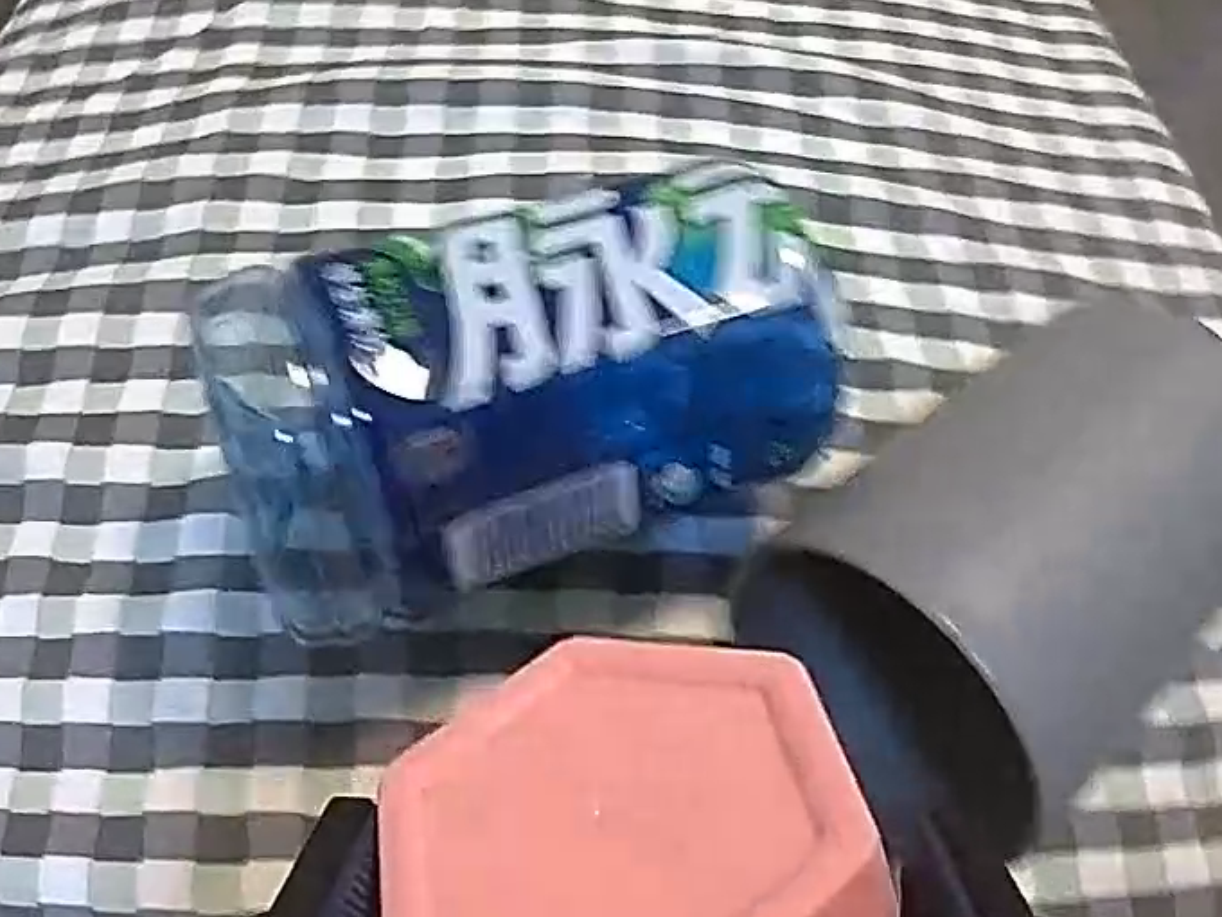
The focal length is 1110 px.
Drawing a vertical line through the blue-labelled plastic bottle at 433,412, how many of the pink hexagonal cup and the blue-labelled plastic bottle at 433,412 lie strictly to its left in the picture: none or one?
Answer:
none
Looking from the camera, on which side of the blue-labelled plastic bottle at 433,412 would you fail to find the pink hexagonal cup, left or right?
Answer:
left
